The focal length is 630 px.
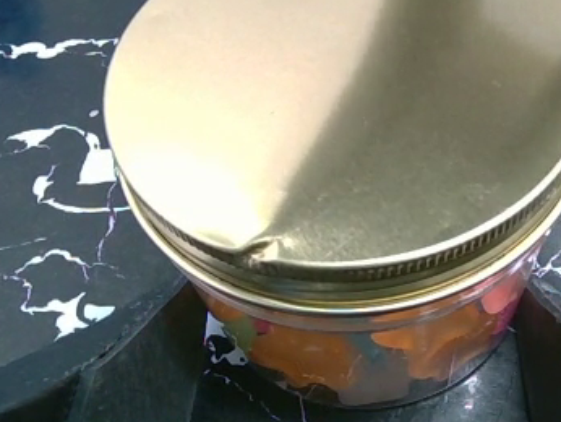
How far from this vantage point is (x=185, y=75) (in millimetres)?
107

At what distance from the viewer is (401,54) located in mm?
102

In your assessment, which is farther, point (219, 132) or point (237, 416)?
point (237, 416)

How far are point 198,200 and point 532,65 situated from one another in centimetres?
5.6

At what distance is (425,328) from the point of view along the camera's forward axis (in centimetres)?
10.1

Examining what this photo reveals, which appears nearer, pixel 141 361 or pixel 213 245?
pixel 213 245

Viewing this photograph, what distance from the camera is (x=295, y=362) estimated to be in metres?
0.120

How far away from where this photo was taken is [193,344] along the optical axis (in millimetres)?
139

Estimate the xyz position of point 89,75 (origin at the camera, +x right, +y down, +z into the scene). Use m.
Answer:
(-0.061, -0.044, 0.217)

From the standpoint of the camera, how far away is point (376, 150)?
3.65 inches

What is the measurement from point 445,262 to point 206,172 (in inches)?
1.46

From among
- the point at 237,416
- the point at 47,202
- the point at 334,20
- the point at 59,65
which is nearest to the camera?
the point at 334,20

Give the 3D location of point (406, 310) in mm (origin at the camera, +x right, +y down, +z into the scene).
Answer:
(19, 15, 92)

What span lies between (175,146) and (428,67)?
4.2cm

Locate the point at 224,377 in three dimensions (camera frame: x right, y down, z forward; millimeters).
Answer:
(-13, 39, 153)

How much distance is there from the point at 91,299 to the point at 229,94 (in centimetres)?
9.0

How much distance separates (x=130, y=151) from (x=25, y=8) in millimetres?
170

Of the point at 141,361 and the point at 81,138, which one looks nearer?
the point at 141,361

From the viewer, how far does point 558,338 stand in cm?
10.9

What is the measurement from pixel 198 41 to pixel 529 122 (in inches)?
2.24

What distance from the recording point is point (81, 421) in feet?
0.289

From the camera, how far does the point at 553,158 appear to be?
3.40 inches

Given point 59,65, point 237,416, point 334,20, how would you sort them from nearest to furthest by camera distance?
point 334,20, point 237,416, point 59,65
